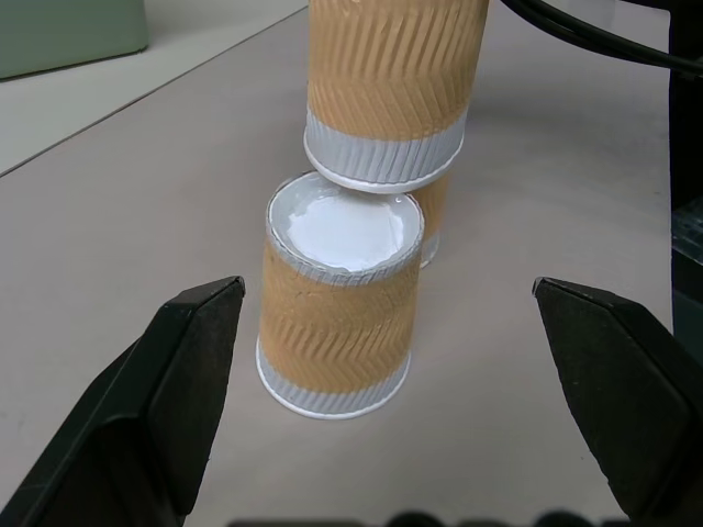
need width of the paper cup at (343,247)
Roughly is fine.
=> approximately 0.05 meters
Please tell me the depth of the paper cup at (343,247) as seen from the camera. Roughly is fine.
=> approximately 0.13 meters
